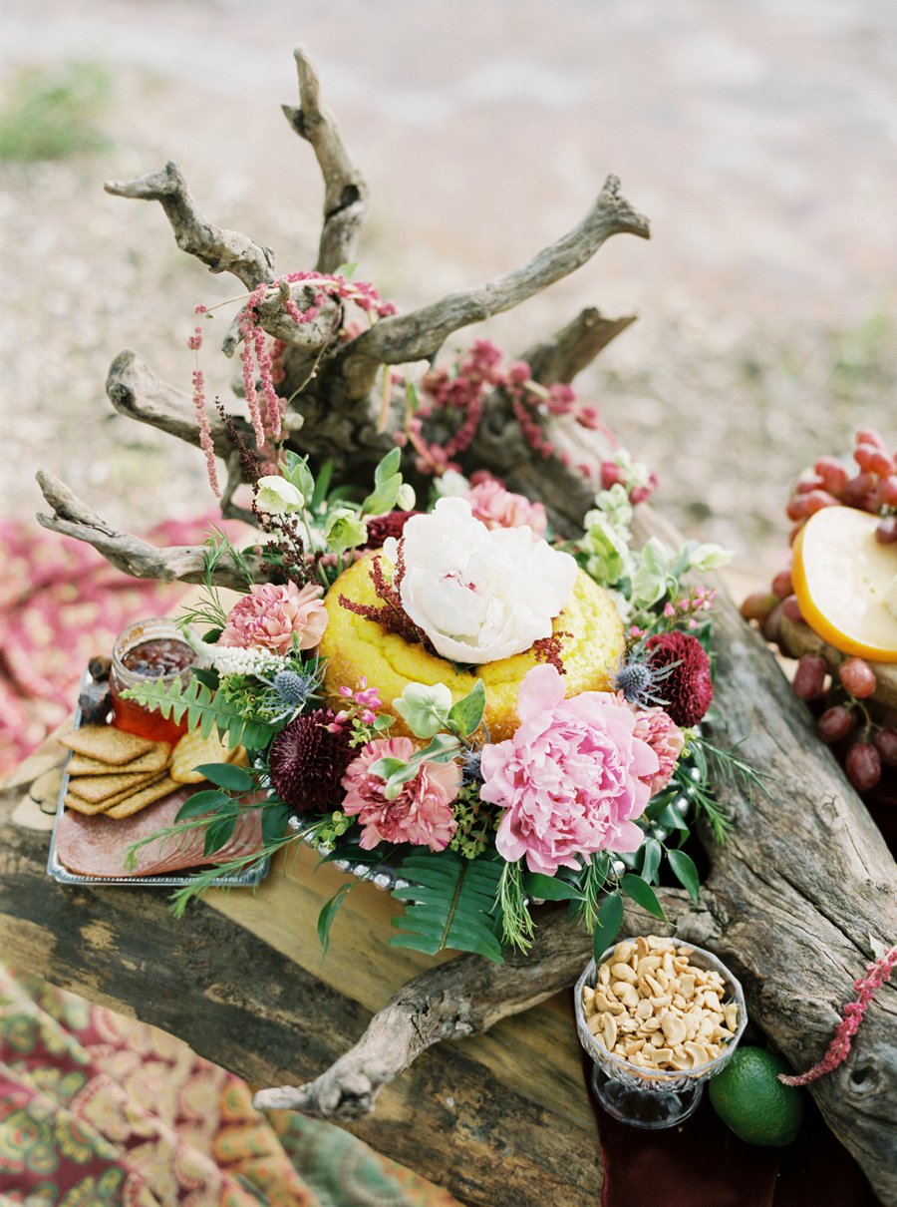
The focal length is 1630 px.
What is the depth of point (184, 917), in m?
1.150
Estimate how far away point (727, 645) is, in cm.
124.9
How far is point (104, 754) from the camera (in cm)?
116.5
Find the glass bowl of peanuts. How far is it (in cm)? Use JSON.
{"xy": [657, 1026], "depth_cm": 102.5}
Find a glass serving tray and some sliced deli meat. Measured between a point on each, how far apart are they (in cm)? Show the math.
Glass serving tray: pixel (137, 880), depth ≈ 112.9 cm
Sliced deli meat: pixel (153, 857), depth ≈ 112.8 cm
Difference across the image ≈ 2.0 cm
Depth difference = 112.9 − 112.8 = 0.1 cm
Distance = √(difference across the image² + depth difference²) = √(2.0² + 0.1²) = 2.0 cm
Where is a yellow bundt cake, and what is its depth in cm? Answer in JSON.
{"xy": [498, 677], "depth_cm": 106.0}
